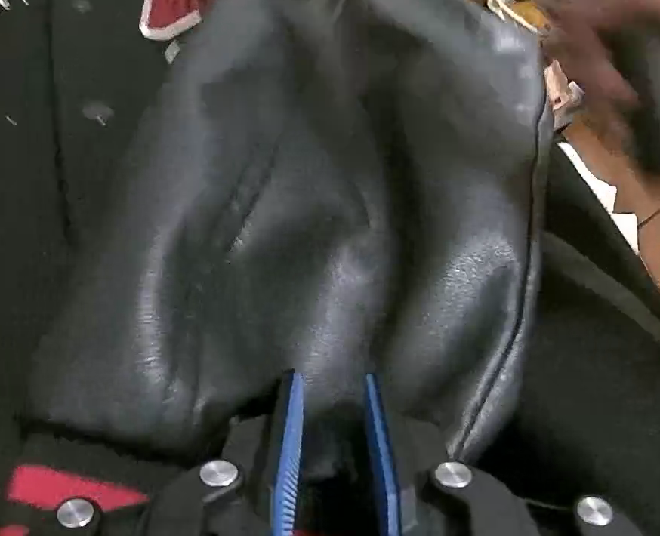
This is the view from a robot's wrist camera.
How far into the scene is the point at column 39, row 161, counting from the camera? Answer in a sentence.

The point at column 39, row 161 has a depth from the camera of 0.161 m.

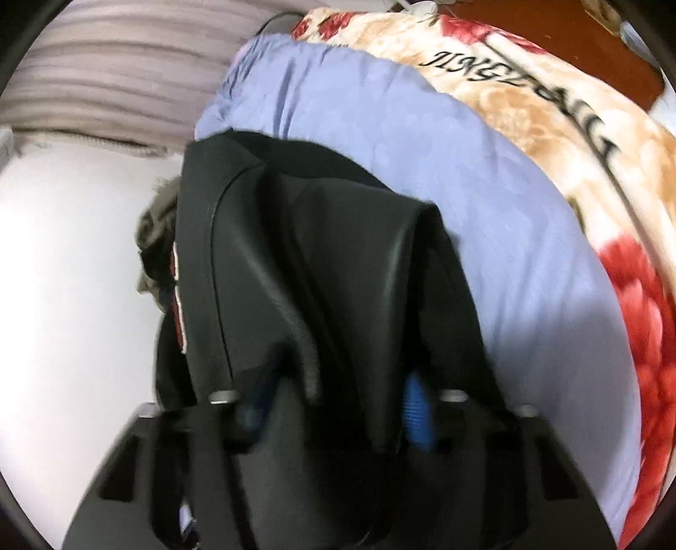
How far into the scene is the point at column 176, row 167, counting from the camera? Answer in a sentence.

The point at column 176, row 167 has a depth from the camera of 1.306 m.

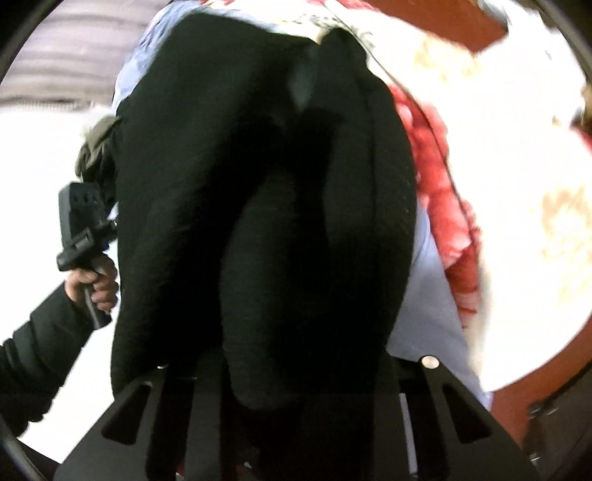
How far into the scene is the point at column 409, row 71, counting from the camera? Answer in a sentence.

The point at column 409, row 71 has a depth from the camera of 0.176 m.

